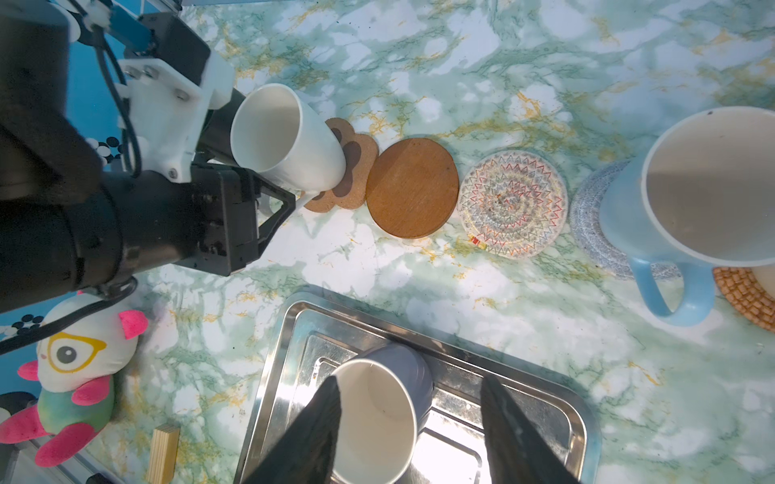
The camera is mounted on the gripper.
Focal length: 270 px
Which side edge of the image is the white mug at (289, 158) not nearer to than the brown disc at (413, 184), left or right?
Right
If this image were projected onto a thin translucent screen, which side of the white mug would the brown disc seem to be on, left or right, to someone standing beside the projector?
Right
